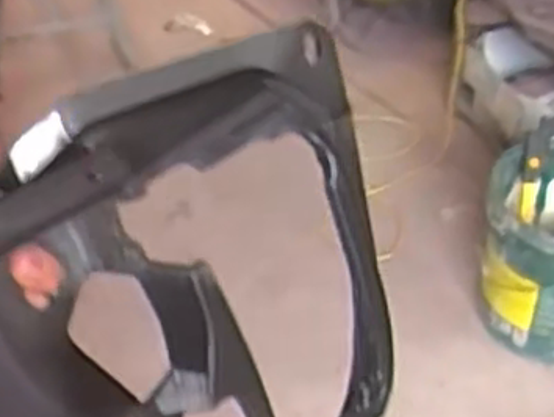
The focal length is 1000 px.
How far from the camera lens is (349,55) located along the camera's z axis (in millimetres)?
2784

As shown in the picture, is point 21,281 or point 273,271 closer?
point 21,281

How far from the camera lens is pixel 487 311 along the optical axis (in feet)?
6.065

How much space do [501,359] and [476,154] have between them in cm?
60.2

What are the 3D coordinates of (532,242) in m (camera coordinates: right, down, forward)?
(0.411, 0.055, 1.627)

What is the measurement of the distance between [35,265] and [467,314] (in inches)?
59.99

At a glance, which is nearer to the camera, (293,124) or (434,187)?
(293,124)

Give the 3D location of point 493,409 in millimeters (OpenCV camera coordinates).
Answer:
(368, 342, 1703)

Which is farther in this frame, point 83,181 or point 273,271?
point 273,271

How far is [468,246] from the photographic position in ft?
6.557

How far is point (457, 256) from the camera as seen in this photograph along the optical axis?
1998mm

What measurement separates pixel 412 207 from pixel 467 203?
0.373 feet

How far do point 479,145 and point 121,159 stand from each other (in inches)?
74.27

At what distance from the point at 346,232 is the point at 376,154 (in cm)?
175.4

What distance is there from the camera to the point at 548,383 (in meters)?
1.742

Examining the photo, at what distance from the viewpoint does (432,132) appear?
2341mm

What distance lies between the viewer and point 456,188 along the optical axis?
2180 mm

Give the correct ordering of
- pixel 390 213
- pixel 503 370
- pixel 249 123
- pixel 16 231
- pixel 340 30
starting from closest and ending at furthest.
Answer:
1. pixel 16 231
2. pixel 249 123
3. pixel 503 370
4. pixel 390 213
5. pixel 340 30

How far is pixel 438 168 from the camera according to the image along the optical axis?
2256mm

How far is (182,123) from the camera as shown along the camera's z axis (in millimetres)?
467

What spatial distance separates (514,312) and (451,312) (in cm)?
15.5

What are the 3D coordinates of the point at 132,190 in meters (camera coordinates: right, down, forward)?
(-0.065, -0.008, 0.444)

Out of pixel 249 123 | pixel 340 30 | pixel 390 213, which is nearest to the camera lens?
pixel 249 123
